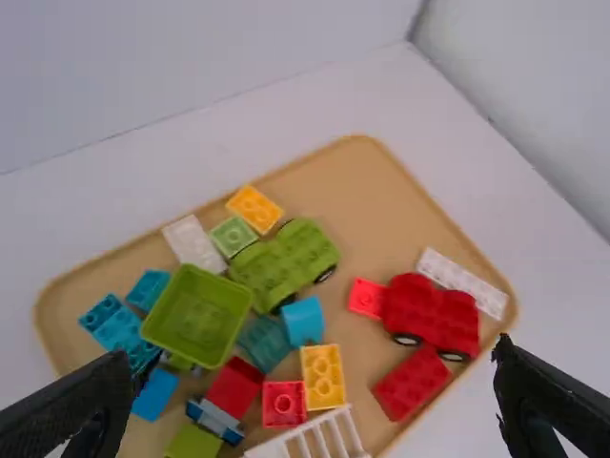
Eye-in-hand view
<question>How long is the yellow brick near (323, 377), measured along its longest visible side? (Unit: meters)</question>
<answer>around 0.048m</answer>
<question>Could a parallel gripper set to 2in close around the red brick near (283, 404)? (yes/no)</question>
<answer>yes</answer>
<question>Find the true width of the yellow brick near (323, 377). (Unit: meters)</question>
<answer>around 0.033m</answer>
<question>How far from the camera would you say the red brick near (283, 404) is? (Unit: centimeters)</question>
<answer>around 28.2cm</answer>
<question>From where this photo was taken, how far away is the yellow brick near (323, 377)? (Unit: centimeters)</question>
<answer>around 29.7cm</answer>
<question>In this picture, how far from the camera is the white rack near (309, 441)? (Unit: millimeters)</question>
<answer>around 278mm</answer>
